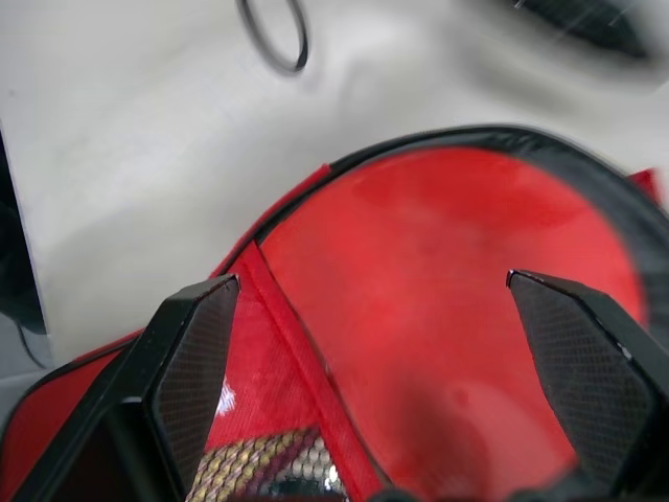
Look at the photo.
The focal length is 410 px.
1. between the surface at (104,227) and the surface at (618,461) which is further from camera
The surface at (104,227).
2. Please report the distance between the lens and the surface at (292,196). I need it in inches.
7.8 inches.
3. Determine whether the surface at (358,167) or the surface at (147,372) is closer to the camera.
The surface at (147,372).
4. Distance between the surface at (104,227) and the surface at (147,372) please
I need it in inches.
7.4 inches.
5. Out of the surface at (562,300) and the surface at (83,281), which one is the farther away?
The surface at (83,281).
